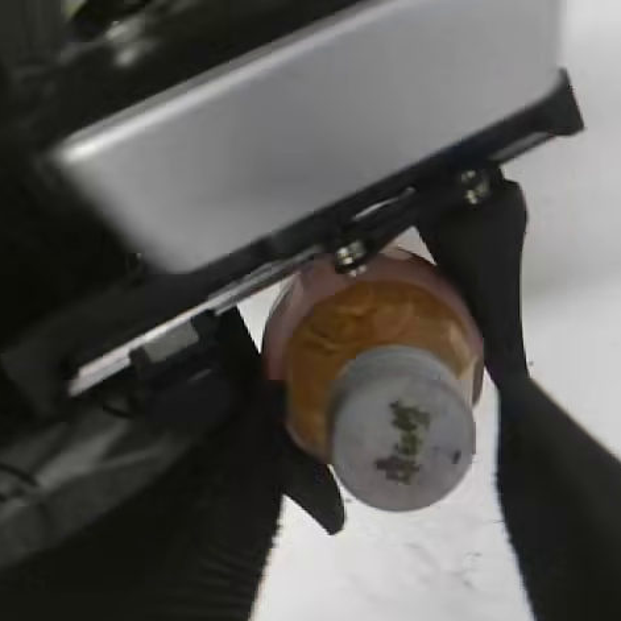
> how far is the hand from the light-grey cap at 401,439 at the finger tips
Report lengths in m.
Approx. 0.003m.
